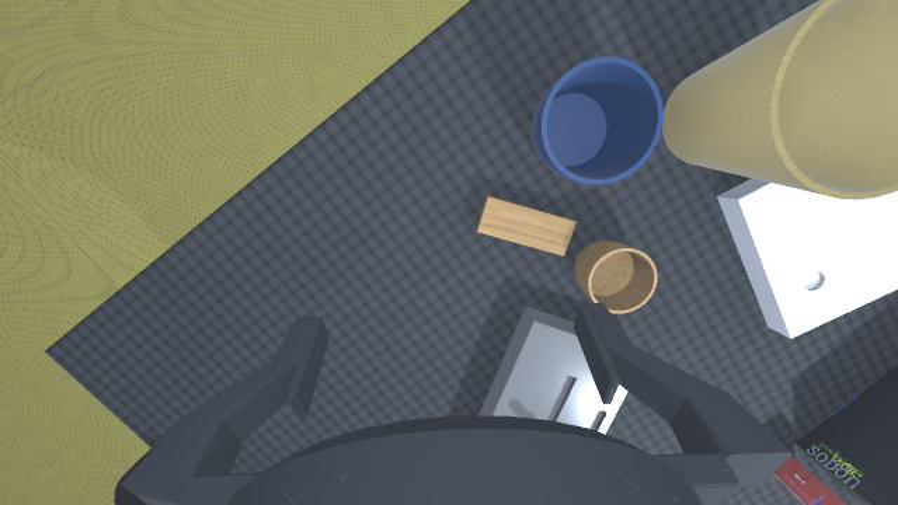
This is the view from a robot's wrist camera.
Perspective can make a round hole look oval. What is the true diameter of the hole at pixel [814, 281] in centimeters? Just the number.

1.5

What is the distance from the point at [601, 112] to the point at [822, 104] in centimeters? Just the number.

11.8

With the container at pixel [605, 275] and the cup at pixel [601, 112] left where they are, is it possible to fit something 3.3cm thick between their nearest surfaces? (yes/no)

yes

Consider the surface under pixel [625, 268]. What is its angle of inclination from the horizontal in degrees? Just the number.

1

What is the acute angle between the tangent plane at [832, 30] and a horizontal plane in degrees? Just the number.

83

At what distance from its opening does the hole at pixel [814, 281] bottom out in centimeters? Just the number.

0.4

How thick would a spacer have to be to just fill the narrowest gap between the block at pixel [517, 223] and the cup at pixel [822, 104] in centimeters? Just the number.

8.0

